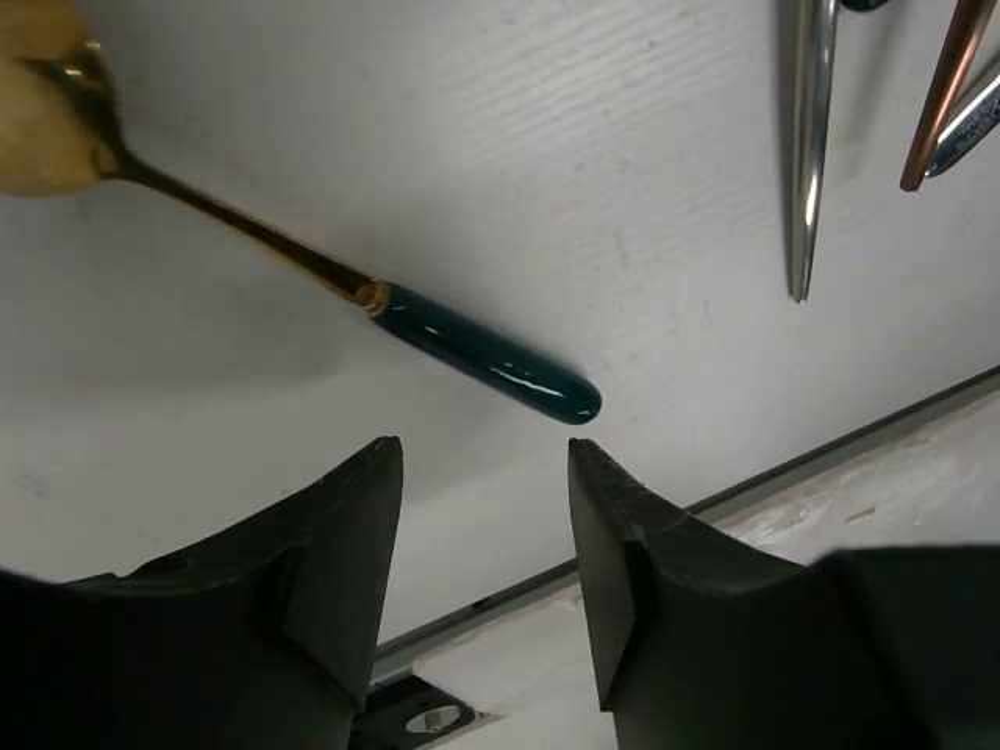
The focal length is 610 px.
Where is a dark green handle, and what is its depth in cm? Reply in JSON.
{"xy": [425, 324], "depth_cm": 15.1}
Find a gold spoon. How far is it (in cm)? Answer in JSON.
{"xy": [60, 132], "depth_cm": 10.1}
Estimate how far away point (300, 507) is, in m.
0.10
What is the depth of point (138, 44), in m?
0.10
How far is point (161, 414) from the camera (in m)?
0.16
